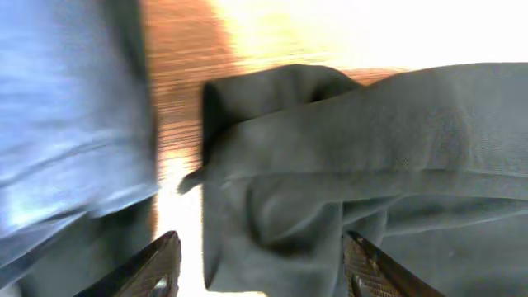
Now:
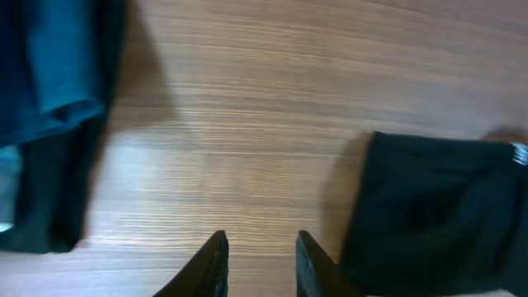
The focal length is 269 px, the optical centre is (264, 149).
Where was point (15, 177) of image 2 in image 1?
out of view
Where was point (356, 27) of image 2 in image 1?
out of view
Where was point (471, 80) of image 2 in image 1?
out of view
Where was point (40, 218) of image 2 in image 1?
out of view
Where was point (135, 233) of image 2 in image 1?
out of view
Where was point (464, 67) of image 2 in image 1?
out of view
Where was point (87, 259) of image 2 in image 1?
out of view
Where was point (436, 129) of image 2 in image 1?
out of view
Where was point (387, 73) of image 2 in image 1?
out of view
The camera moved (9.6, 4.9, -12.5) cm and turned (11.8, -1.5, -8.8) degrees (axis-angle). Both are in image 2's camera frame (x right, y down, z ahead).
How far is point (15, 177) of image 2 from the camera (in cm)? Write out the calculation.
Match in image 1: out of view, so can't triangulate
Depth ≈ 21.5 cm
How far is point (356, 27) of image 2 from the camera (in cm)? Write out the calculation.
Match in image 1: out of view, so can't triangulate
Depth ≈ 30.3 cm
